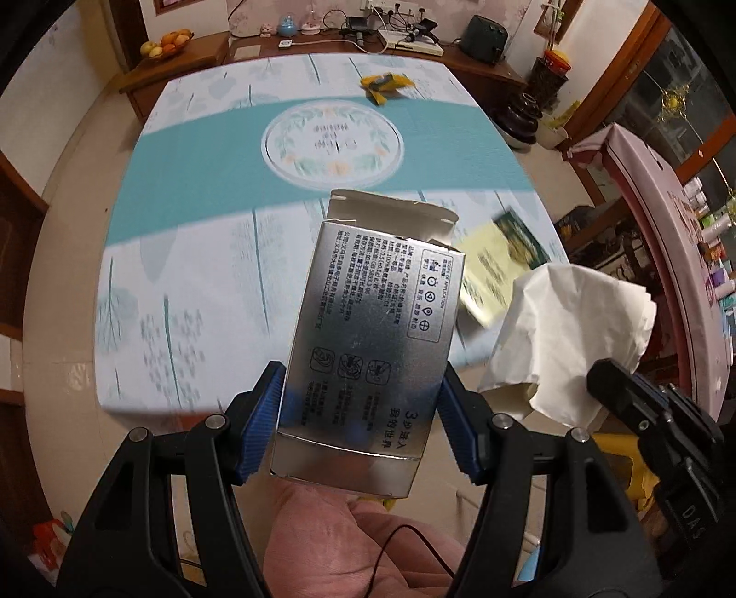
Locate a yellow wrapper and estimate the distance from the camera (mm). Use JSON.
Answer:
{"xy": [386, 85], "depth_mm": 419}

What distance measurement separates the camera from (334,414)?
0.098m

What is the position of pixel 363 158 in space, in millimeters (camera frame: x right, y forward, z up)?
(3, 370, 187)

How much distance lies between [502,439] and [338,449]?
0.062 m

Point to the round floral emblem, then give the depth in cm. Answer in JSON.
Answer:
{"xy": [333, 145], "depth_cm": 37.3}

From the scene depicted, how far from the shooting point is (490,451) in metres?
0.062

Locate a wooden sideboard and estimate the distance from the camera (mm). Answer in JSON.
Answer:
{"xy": [466, 61], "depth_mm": 1270}

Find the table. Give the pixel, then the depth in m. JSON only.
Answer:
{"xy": [193, 152], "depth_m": 0.352}

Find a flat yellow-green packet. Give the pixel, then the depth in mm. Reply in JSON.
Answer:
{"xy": [498, 267], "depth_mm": 294}

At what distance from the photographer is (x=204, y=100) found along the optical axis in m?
0.407

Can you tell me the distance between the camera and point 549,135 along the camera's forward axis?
154.6 cm

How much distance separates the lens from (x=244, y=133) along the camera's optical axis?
370 millimetres

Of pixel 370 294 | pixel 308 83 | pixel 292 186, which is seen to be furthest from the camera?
pixel 308 83

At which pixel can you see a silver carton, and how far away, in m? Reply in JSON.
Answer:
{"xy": [368, 331], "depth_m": 0.102}

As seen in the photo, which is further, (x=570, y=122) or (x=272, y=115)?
(x=570, y=122)

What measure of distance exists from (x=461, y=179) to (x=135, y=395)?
0.518m

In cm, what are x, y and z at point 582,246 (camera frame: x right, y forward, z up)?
(105.3, 103.8, 21.4)

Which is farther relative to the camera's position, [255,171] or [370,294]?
[255,171]

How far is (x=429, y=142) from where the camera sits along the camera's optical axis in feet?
1.311

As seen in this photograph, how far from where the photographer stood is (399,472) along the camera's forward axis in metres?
0.096

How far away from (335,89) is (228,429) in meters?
0.550

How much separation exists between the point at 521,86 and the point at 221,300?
2140 mm

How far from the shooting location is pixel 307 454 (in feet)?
0.313
